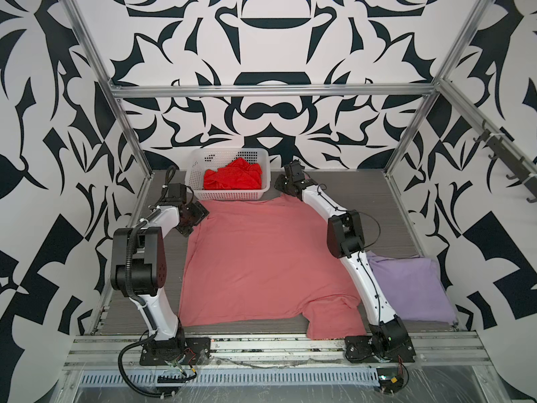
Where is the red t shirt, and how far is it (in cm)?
(239, 173), 114.3 cm
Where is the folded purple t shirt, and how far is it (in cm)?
(414, 285), 86.1 cm
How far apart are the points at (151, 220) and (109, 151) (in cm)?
55.8
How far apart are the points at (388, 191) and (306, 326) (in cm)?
74.8
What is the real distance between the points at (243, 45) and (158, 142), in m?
0.566
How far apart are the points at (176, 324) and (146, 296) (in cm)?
18.6
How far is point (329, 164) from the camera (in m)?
1.237
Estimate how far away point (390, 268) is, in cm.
90.4
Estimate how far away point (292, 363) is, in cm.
73.6
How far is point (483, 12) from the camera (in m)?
0.752
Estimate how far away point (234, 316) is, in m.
0.815
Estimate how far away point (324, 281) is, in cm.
87.8
